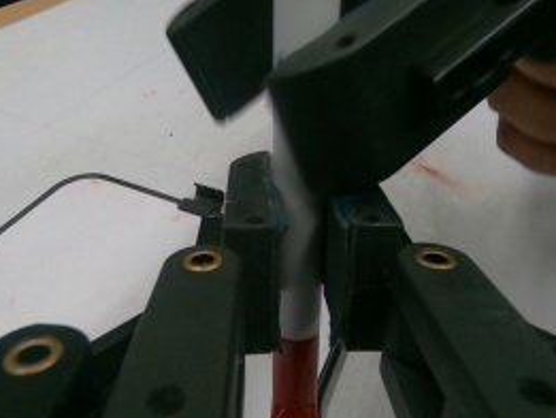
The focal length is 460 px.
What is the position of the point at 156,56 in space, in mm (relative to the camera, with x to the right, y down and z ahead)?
(-97, -121, 368)

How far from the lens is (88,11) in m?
0.44

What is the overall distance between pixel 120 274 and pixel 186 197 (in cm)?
5.9

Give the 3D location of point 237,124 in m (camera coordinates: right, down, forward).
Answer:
(-0.026, -0.053, 0.294)

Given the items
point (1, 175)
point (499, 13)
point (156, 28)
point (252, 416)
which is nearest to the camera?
point (499, 13)

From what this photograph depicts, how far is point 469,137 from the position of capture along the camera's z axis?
0.29m

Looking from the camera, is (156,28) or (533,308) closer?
(533,308)

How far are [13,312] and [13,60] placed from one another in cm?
25.7

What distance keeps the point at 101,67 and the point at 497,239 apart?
0.30m

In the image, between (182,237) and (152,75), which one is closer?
(182,237)

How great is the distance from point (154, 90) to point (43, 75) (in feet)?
0.28

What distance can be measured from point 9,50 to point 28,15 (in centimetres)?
10.2

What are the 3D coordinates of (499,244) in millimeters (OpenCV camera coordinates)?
(105, 17, 221)

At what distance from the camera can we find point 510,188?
25.4cm

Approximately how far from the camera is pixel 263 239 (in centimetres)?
7.1

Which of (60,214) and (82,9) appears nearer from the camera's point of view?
(60,214)

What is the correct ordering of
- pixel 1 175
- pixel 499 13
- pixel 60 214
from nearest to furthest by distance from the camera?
pixel 499 13 < pixel 60 214 < pixel 1 175

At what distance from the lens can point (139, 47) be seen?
37.9cm

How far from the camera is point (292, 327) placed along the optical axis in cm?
9.1

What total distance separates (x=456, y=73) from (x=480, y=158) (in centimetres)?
23.4

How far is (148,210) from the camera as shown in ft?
0.73

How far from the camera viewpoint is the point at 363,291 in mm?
72

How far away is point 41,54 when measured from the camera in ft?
1.20
